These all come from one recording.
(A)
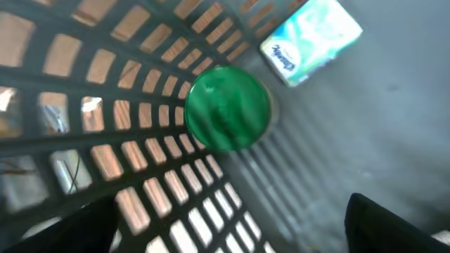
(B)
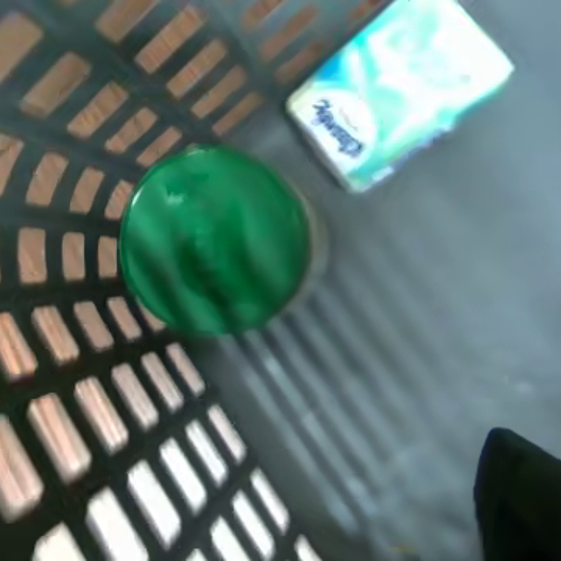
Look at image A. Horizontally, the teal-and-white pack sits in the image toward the right.
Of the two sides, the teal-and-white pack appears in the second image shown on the right.
